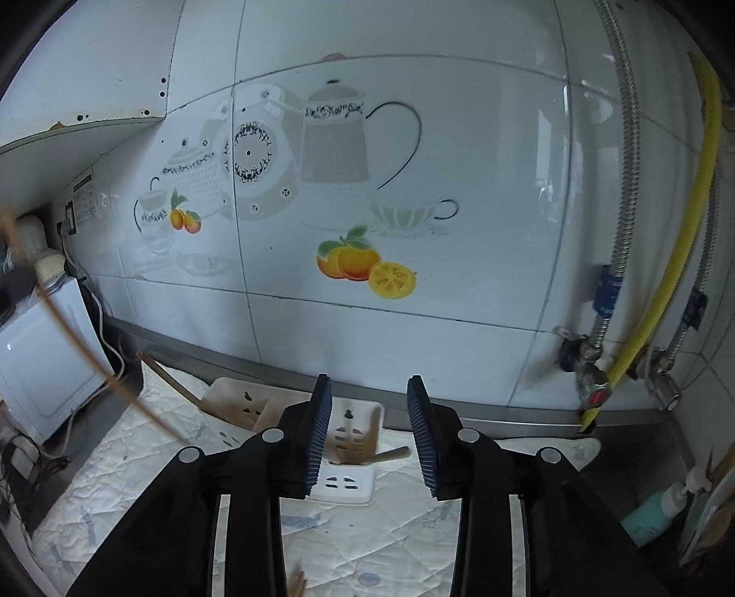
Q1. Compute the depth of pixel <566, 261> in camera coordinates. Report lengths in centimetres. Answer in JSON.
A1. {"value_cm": 21}

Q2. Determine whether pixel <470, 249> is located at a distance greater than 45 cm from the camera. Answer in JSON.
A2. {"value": false}

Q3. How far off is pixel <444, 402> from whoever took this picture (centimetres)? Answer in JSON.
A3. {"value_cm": 32}

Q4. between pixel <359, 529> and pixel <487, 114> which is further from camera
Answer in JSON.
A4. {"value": "pixel <359, 529>"}

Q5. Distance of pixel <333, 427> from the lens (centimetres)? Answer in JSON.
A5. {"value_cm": 30}

